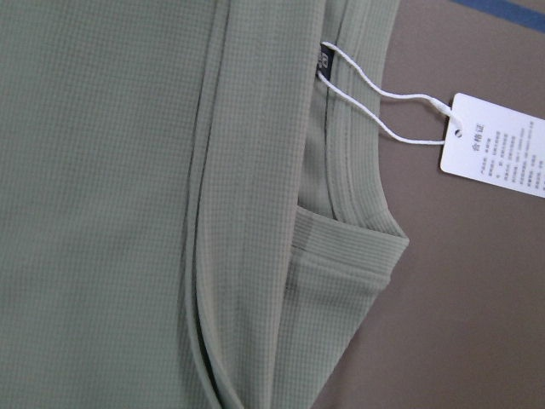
far object pixel (512, 95) vs pixel (140, 315) - Pixel (512, 95).
d(pixel (49, 164), pixel (371, 325)) - 160 mm.
closer one (pixel (237, 163), pixel (483, 213)) - Pixel (237, 163).
greater camera distance (pixel (371, 325), pixel (49, 164)) - Pixel (371, 325).
pixel (516, 304) camera distance - 202 mm.
